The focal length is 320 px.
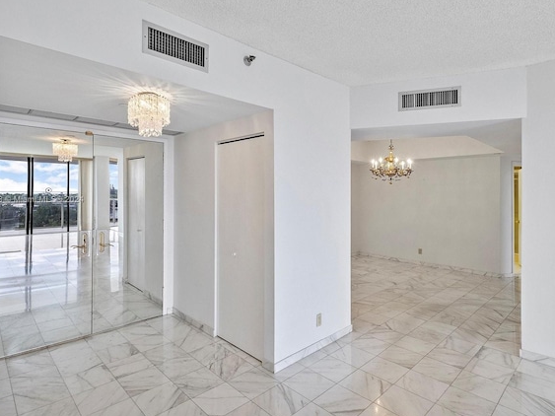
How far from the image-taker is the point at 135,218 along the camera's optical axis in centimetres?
418

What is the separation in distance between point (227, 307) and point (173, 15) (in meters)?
2.71

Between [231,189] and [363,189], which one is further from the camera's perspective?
[363,189]

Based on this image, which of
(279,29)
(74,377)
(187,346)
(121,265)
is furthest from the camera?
(121,265)

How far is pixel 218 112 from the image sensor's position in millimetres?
2974

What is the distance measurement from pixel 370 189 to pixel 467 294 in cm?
364

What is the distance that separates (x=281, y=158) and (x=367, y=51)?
1.17 meters

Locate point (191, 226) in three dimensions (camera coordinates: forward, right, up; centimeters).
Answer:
(389, -103, -22)

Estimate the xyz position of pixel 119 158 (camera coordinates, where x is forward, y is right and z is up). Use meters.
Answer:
(3.89, -1.91, 0.60)

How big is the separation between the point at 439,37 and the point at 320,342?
296cm

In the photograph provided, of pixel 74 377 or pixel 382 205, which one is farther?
pixel 382 205

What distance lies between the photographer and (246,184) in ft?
10.6

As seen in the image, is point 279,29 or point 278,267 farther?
point 278,267

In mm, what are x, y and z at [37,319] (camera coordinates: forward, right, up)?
(3313, -2445, -1140)

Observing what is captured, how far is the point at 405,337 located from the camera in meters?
3.67

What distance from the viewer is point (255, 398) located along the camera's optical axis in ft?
8.36

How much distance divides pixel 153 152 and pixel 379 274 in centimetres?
486

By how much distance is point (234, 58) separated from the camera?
2.54m

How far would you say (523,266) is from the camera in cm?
319

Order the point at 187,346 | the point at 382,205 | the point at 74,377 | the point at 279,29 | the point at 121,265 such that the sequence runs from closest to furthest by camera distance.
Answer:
the point at 279,29 < the point at 74,377 < the point at 187,346 < the point at 121,265 < the point at 382,205

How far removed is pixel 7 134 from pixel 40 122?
0.99ft

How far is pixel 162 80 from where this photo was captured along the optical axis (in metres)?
2.13

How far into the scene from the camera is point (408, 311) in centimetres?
453
